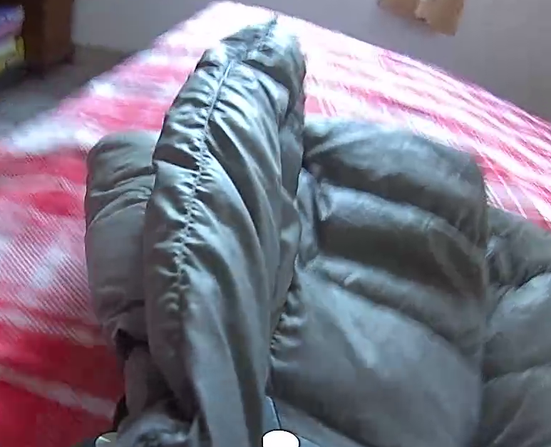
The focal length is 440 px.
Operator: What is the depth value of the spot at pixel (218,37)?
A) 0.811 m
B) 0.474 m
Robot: A) 0.811 m
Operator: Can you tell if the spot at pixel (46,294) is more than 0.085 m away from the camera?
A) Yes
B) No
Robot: A) Yes
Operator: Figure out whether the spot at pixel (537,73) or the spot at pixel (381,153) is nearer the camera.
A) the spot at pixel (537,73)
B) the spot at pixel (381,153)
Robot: B) the spot at pixel (381,153)
